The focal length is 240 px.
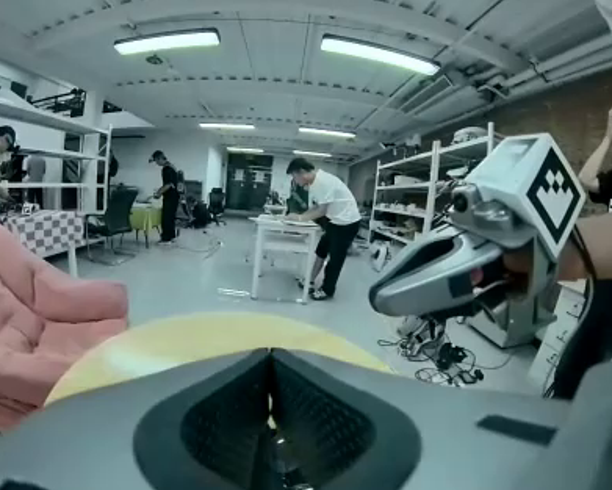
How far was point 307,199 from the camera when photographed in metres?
2.477

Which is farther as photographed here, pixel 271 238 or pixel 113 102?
pixel 113 102

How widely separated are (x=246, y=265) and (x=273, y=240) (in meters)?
1.264

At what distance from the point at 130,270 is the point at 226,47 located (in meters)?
3.122

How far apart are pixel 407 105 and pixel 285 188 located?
9.620 ft

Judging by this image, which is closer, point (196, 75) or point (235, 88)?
point (196, 75)

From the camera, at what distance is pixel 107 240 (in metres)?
3.130

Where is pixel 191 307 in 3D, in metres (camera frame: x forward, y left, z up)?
(1.979, 1.040, -0.593)

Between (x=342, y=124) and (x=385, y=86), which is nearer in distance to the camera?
(x=385, y=86)

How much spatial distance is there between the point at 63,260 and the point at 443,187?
5052mm

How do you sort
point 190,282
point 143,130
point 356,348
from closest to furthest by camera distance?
point 356,348
point 190,282
point 143,130

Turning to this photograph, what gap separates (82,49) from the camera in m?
1.628

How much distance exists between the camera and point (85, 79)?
2.236 metres

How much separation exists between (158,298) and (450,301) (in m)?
2.409

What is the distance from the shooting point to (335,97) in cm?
364.4

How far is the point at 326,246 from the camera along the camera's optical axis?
266.4 centimetres

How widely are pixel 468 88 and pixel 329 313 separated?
10.580ft

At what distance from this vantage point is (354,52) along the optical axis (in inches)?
77.85

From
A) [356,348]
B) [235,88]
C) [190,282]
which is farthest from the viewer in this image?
[235,88]

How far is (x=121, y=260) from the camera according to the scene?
2.610 metres

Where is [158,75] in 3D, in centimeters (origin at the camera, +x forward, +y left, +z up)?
(279.7, 228.0, 274.6)

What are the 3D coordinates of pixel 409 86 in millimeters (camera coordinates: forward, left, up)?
(3105, -1650, 2373)

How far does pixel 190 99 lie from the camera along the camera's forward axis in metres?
3.795
